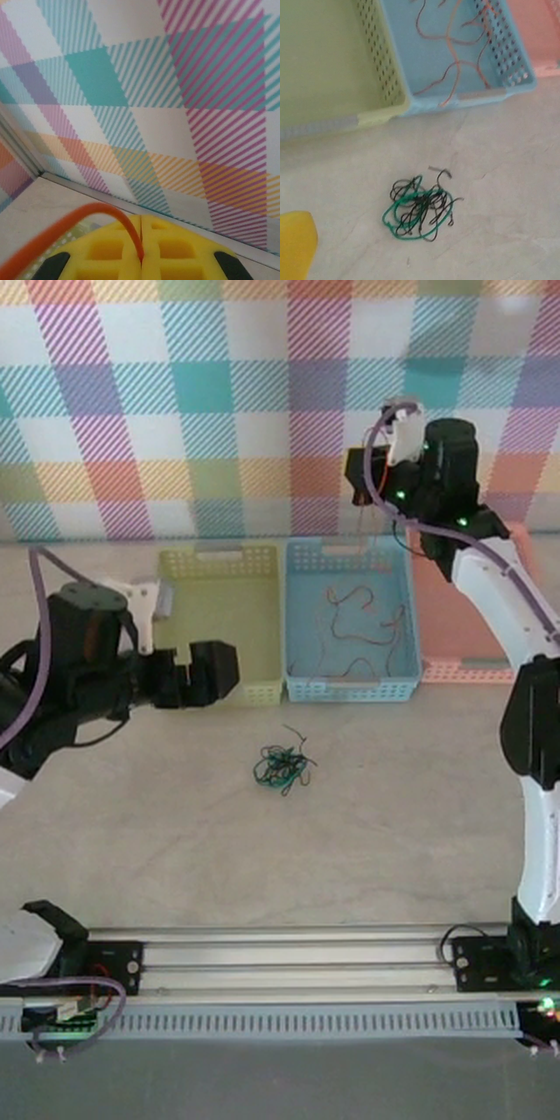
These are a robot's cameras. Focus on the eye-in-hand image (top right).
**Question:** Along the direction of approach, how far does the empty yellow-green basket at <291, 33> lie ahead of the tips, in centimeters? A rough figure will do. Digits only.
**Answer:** 34

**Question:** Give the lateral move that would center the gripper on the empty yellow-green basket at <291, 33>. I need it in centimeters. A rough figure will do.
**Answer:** left by 23

